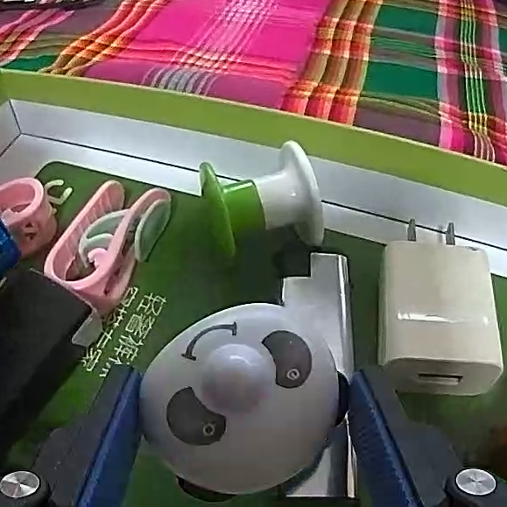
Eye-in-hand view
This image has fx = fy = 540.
Does nudging the white egg-shaped panda toy on its left side, as the camera sees it, move it farther or closer, relative to the white charger?

closer

Is the white charger closer to the right or left edge of the photo?

right

